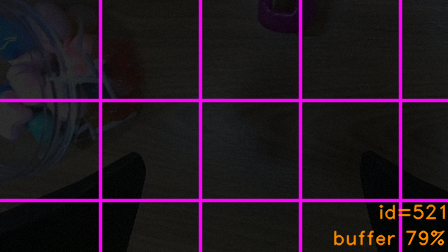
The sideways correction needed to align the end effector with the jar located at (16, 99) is 0.119 metres left.
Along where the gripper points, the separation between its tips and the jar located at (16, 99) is 0.044 metres.
